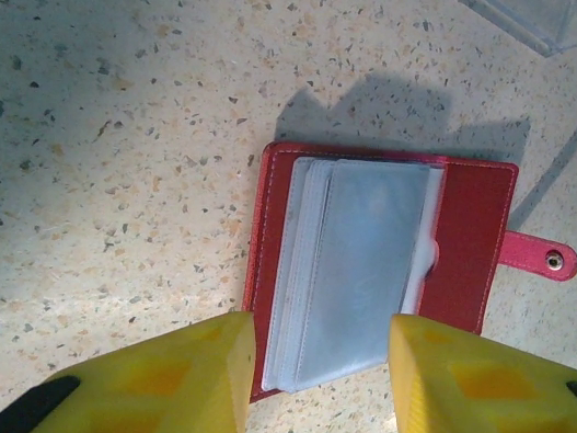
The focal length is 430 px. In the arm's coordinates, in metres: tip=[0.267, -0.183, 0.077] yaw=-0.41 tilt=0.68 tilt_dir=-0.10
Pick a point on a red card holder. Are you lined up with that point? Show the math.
Red card holder: at (469, 235)
Going straight down, the gripper lands at: (201, 236)
Error right in the picture: about 0.141 m
Error up in the picture: about -0.034 m
Picture right, in the arm's axes = (cos(yaw), sin(yaw)) = (cos(-0.41), sin(-0.41)) = (0.917, -0.399)
Picture up, in the arm's axes = (-sin(yaw), cos(yaw)) = (0.399, 0.917)
Move = error right * picture right + error up * picture up = 0.141 * (0.917, -0.399) + (-0.034) * (0.399, 0.917) = (0.116, -0.087) m
New position = tip + move = (0.267, -0.183) + (0.116, -0.087) = (0.383, -0.270) m
Distance to move = sqrt(0.116^2 + (-0.087)^2) = 0.145 m
Lined up (within 0.02 m)? 0.145 >= 0.02, so no
